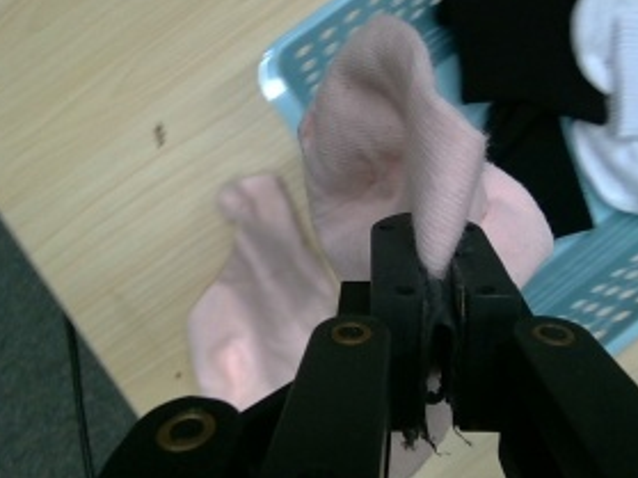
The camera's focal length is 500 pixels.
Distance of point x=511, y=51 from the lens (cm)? It's 27.4 centimeters away.
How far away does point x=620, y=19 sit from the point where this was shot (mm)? Depth: 261 millimeters.
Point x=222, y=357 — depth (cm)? It's roughly 31.7 centimeters from the lens.
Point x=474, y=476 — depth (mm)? Approximately 296 millimeters.
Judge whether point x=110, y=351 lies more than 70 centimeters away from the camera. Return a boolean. false
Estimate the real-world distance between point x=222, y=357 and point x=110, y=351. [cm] They're about 7.0 centimeters apart.
